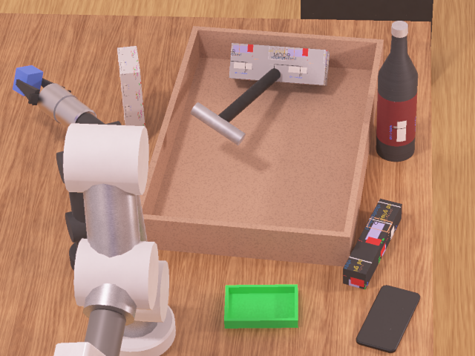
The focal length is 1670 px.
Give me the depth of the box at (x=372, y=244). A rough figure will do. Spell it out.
Three hundred four centimetres

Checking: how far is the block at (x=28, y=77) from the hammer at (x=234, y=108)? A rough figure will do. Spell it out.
Forty-one centimetres

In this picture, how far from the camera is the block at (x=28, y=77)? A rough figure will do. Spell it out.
Three hundred twenty-seven centimetres

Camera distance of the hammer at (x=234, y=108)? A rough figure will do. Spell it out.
Three hundred twenty-two centimetres

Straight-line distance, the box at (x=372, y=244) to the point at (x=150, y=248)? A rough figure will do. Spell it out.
Sixty-one centimetres

